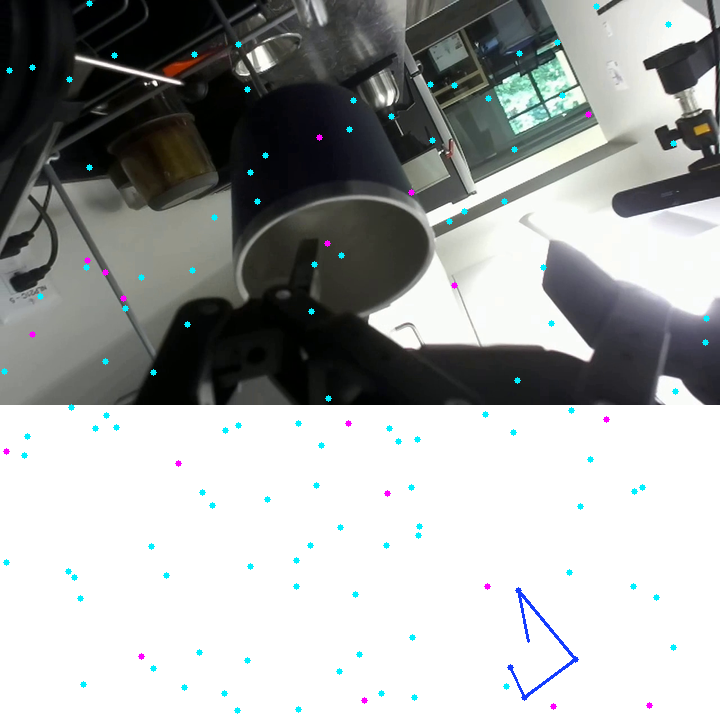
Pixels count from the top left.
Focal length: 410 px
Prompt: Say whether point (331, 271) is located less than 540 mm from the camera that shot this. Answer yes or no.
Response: Yes.

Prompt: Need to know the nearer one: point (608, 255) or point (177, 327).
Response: point (177, 327)

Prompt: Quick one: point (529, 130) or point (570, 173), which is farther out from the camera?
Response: point (529, 130)

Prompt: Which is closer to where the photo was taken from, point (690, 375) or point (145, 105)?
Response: point (690, 375)

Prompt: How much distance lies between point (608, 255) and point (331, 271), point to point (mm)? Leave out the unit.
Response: 3747

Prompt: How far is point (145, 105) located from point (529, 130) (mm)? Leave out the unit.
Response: 4767

